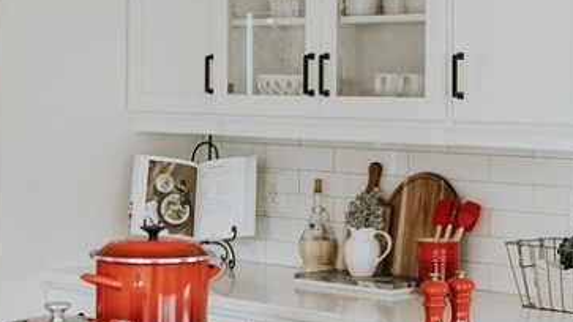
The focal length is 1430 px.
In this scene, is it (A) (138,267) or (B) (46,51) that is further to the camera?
(B) (46,51)

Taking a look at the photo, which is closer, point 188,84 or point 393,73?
point 393,73

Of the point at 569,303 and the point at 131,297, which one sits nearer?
the point at 131,297

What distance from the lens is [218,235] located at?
14.5 ft

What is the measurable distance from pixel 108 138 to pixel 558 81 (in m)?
1.65

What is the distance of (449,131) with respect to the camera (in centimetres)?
360

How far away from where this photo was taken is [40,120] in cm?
430

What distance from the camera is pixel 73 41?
4.38 meters

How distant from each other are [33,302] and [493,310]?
1.44 m

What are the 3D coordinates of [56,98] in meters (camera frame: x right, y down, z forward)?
(-0.69, -0.19, 4.35)

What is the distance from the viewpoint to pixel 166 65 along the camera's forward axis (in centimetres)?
442

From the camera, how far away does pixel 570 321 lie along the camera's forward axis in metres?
3.47

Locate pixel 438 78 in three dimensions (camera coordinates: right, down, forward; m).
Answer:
(0.38, -0.21, 3.58)

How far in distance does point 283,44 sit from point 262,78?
125mm

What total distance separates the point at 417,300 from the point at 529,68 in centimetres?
75

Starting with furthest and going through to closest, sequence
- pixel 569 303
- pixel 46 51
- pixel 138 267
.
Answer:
pixel 46 51, pixel 569 303, pixel 138 267

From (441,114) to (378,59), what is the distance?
10.5 inches

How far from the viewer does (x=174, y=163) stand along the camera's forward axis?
14.5 ft

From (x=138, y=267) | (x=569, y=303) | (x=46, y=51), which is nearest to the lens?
(x=138, y=267)

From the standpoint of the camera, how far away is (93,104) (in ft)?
14.6

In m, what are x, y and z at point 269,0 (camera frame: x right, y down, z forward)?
(-0.05, -0.45, 4.03)

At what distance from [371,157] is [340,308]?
676 millimetres

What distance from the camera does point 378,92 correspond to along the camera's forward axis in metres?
3.74
